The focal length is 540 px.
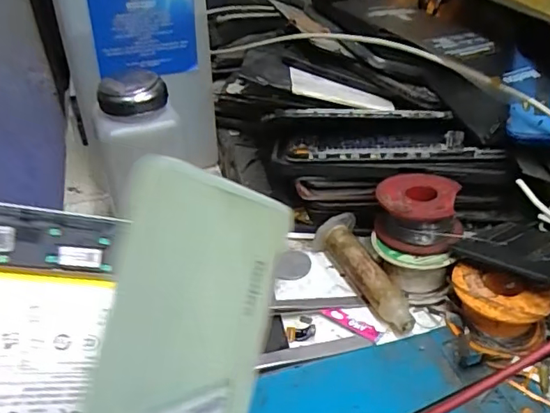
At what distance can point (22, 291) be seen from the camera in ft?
0.567

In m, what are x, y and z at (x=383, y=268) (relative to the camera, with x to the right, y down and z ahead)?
(0.065, 0.037, 0.318)

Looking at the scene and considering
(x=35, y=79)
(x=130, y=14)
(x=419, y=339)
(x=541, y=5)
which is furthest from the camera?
(x=35, y=79)

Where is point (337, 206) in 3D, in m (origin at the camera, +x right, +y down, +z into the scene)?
(0.041, 0.000, 0.352)

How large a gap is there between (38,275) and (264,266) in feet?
0.259

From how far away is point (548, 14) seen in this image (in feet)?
1.033

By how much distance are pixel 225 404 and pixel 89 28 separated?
290mm

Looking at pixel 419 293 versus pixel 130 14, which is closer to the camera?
pixel 419 293

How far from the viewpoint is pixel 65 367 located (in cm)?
17.0

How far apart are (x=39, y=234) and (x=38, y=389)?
4.9cm

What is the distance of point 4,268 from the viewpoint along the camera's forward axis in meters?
0.173

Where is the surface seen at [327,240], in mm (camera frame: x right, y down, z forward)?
(34, 22, 344)

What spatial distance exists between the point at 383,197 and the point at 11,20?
121.8 cm

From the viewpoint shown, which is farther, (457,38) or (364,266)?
(457,38)

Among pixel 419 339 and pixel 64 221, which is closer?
pixel 64 221

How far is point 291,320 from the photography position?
310mm

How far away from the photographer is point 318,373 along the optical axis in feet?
0.922

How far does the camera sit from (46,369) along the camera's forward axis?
0.168 m

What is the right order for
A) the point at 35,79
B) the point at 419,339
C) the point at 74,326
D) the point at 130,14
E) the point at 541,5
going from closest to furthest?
the point at 74,326 → the point at 419,339 → the point at 541,5 → the point at 130,14 → the point at 35,79

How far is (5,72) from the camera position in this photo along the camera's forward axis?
4.243ft

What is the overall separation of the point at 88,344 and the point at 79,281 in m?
0.021

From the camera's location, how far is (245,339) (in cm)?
14.3

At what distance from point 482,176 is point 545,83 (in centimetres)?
7.0
